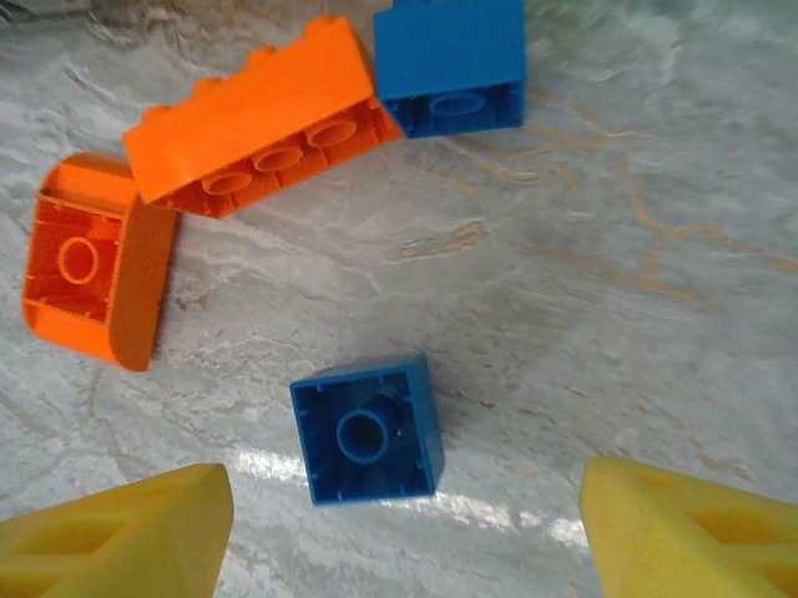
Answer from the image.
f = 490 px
If a crop box centered on the short orange brick located at (90, 262) were slid until it was centered on the long orange brick located at (256, 118), would it slide left or right? Answer in JSON. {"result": "right"}
If the two objects switched spots, which would shift right in the camera's view, the long orange brick located at (256, 118) or the short orange brick located at (90, 262)? Answer in JSON. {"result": "the short orange brick"}
